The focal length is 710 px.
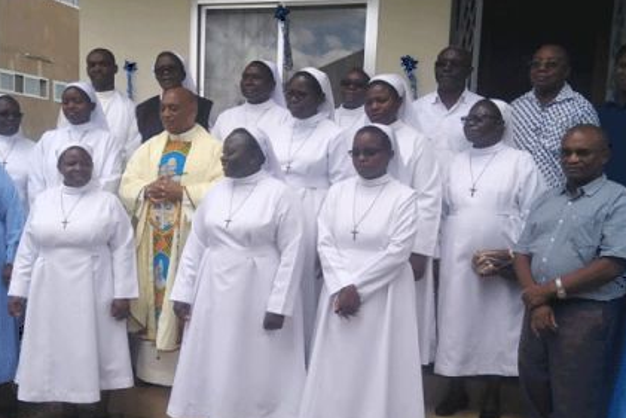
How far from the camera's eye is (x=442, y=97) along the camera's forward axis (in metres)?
5.02

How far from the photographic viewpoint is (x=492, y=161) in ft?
14.2

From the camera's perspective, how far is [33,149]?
202 inches

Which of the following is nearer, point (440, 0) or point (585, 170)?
point (585, 170)

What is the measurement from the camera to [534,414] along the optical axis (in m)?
3.87

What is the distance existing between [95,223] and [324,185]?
1.50 m

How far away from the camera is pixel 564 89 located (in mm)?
4462

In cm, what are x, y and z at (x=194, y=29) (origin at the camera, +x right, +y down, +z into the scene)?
(-134, -202, 803)

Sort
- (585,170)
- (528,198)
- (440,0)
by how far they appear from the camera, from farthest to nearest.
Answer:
1. (440,0)
2. (528,198)
3. (585,170)

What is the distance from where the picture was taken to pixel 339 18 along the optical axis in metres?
7.70

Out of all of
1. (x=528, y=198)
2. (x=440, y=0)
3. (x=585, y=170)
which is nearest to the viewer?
(x=585, y=170)

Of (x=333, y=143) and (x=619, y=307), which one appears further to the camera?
(x=333, y=143)

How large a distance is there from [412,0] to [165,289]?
425 centimetres

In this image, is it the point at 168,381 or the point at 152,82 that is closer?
the point at 168,381

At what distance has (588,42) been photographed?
990 centimetres

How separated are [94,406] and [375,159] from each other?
2507mm

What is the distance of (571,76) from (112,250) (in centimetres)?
765

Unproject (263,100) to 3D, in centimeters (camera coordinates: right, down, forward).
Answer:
(-35, -77, 511)

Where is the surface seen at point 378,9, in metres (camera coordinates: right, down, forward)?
(0.67, -2.05, 7.45)

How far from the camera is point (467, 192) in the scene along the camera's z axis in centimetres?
430

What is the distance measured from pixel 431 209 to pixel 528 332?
2.92 ft

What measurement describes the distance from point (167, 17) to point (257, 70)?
3552mm

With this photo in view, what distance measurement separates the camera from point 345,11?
7661 mm
